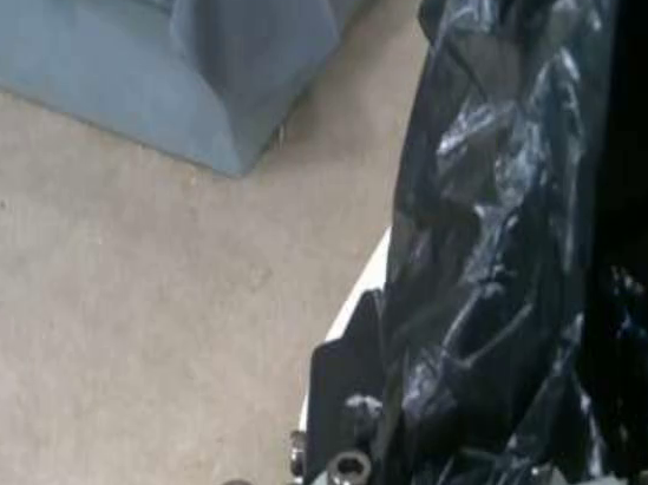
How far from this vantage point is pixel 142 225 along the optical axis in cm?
67.7

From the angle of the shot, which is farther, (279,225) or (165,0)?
(279,225)

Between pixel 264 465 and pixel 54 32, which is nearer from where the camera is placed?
pixel 264 465

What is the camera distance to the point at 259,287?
60.8 centimetres

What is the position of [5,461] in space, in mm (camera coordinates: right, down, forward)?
(-296, 153, 523)

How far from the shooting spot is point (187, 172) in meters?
0.72

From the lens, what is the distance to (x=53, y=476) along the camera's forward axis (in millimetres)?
510

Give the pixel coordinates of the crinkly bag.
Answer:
(492, 299)

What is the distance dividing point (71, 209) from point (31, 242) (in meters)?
0.05

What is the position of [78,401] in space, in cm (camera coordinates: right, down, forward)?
(-23.8, 11.7, 55.3)

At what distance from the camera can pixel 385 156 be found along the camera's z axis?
0.70 meters

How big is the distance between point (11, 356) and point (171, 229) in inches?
7.67

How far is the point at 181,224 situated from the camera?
26.40 inches

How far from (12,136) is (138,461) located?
0.46m

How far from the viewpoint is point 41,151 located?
0.77 metres

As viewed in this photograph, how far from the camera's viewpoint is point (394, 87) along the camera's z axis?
0.77 m

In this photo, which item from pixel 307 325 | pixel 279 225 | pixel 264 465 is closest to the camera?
pixel 264 465

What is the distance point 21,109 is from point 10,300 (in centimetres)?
27.9
